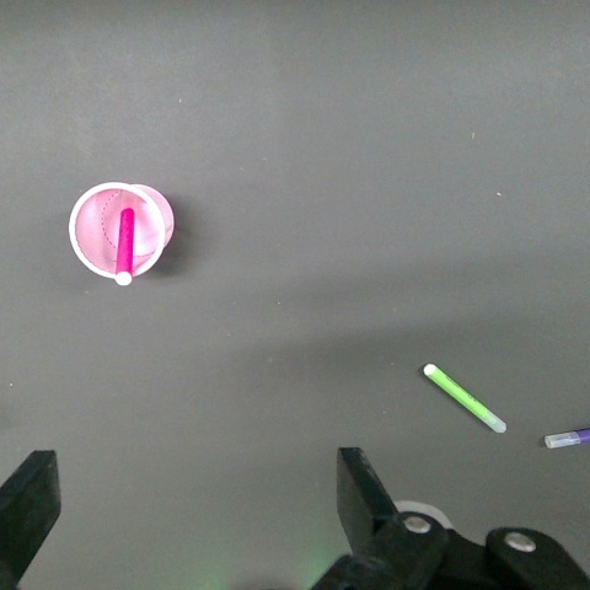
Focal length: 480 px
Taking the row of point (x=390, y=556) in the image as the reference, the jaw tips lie above it.
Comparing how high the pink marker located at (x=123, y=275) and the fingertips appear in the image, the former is higher.
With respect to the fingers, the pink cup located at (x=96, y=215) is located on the left.
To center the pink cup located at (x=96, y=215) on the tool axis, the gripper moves 0.130 metres to the left and 0.121 metres up.
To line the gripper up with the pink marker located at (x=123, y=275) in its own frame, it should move 0.087 metres to the left and 0.060 metres up.
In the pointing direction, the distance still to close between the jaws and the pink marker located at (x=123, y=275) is 0.278 metres.
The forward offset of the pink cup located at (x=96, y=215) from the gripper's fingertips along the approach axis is 0.345 metres.
